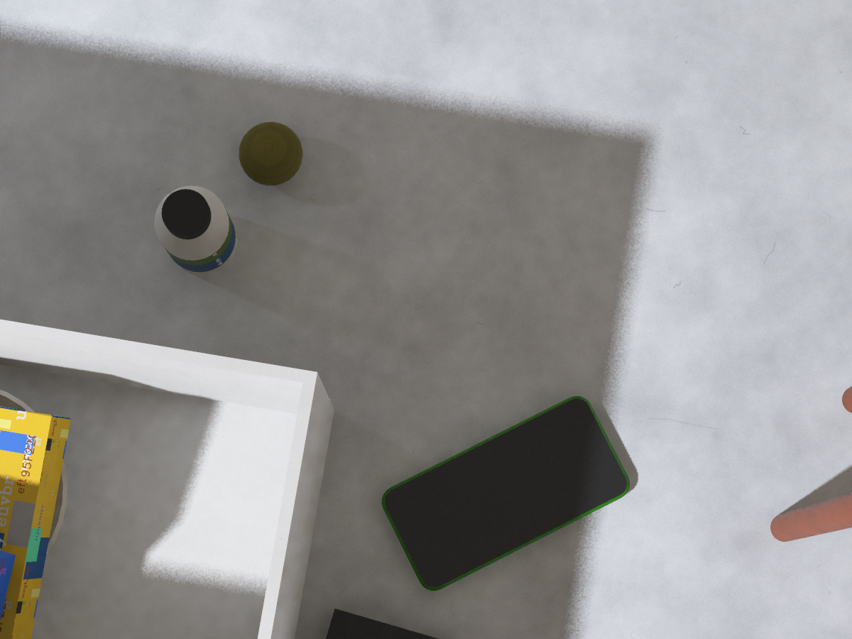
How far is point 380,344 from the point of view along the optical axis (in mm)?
1435

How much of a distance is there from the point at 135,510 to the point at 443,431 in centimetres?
21.1

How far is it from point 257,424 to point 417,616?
0.166 m

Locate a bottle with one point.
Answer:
(196,230)

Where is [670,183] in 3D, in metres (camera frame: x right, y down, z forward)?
(0.166, -0.092, 1.450)

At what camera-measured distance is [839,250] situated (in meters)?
1.443

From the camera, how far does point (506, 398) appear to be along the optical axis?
1429 millimetres

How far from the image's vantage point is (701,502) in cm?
142.0

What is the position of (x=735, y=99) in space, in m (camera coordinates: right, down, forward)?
(0.212, -0.150, 1.458)

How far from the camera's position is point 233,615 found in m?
1.407

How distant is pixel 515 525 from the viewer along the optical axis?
4.624 ft

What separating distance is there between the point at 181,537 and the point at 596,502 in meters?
0.276

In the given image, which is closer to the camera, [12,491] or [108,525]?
[12,491]

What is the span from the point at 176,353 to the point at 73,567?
0.860 ft

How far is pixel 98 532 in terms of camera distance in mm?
1414

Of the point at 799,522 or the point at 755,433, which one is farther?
the point at 755,433

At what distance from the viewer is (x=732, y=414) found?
142.8cm
